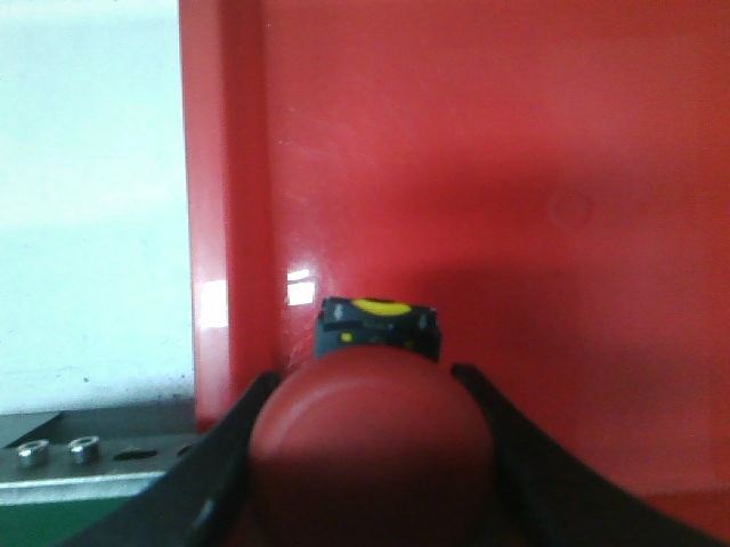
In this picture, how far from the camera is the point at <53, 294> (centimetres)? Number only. 21.3
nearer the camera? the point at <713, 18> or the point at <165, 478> point at <165, 478>
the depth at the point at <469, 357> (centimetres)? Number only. 21.6
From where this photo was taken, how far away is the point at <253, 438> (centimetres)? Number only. 8.5
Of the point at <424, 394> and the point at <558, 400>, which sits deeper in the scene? point at <558, 400>
